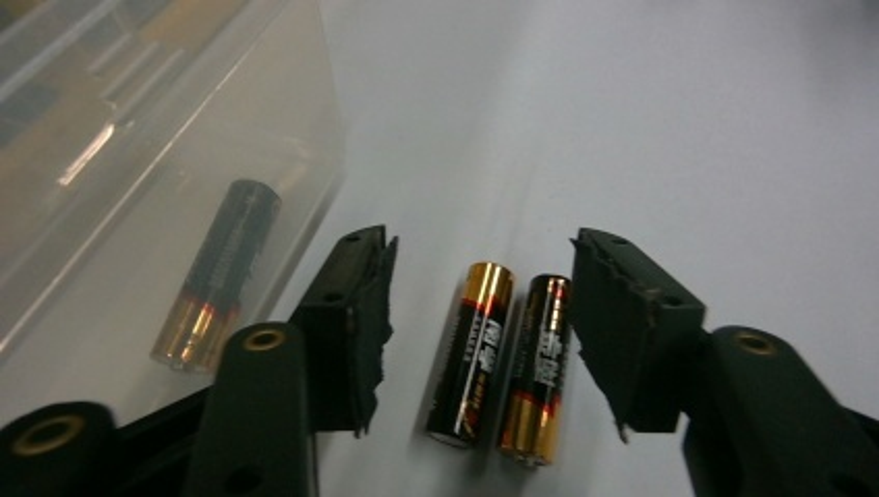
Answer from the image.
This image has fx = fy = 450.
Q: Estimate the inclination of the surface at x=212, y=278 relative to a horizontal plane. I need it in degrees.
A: 4°
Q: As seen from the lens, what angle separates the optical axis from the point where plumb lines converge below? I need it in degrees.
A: 31°
